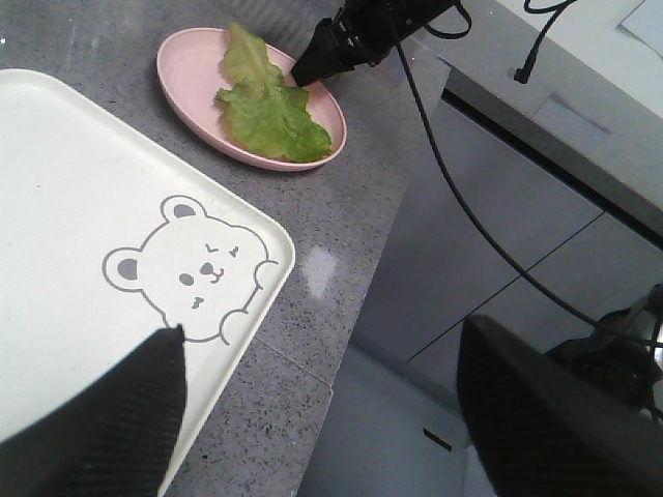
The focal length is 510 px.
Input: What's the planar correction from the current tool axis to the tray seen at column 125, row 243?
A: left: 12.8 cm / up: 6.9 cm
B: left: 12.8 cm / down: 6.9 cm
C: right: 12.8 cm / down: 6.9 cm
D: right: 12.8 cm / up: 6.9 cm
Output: B: left: 12.8 cm / down: 6.9 cm
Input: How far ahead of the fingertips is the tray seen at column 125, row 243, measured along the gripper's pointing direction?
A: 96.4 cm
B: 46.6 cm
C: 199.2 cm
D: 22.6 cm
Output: D: 22.6 cm
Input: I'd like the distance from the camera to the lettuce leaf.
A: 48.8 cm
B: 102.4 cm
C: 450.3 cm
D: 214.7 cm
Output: A: 48.8 cm
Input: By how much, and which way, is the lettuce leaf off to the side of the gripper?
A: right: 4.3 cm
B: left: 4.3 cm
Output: B: left: 4.3 cm
